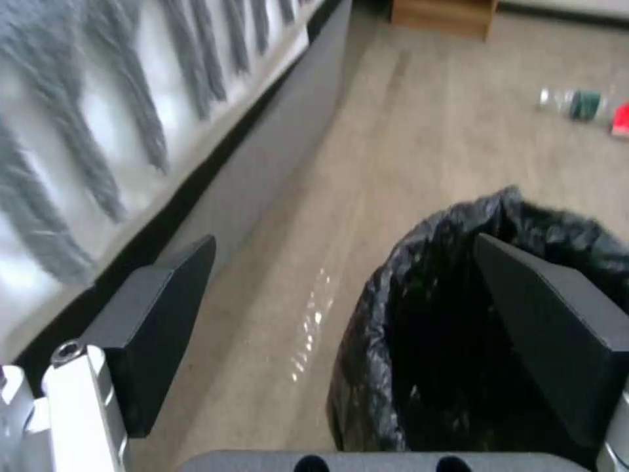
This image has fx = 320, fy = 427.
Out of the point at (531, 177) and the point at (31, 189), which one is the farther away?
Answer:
The point at (531, 177)
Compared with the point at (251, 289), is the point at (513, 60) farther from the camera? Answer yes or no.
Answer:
Yes
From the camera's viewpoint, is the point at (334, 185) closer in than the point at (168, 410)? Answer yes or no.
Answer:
No
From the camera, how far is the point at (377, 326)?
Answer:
Approx. 9.5 inches
